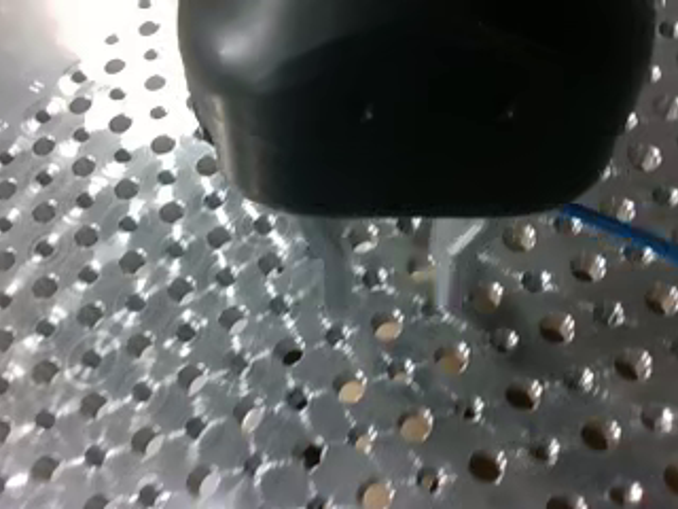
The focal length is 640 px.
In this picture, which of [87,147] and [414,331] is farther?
[87,147]

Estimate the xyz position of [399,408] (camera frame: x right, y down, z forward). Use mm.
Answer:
(16, 40, 167)

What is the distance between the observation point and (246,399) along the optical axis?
0.17m

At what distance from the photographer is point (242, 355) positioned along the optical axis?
0.18 m

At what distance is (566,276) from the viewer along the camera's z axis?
17.6cm

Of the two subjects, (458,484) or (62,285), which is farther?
(62,285)

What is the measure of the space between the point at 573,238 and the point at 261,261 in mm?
90

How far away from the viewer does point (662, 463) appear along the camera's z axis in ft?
0.50

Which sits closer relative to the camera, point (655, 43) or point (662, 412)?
point (662, 412)

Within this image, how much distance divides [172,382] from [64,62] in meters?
0.14

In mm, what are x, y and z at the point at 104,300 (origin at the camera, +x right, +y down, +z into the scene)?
(-71, 14, 197)

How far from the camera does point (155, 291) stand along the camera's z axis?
7.70 inches

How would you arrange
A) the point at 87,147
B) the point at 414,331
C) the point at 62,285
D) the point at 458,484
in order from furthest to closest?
the point at 87,147 > the point at 62,285 > the point at 414,331 > the point at 458,484

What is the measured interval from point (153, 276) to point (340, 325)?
6.1 centimetres

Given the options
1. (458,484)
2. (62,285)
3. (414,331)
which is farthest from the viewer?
(62,285)

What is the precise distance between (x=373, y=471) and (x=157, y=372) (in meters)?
0.07

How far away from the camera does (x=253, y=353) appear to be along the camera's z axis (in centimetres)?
18.1

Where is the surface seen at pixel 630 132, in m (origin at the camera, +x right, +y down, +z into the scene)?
(0.086, -0.036, 0.193)

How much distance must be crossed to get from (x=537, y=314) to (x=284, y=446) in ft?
0.25

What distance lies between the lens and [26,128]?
0.24 metres

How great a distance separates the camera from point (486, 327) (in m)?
0.17

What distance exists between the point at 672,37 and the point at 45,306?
214 millimetres

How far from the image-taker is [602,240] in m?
0.18
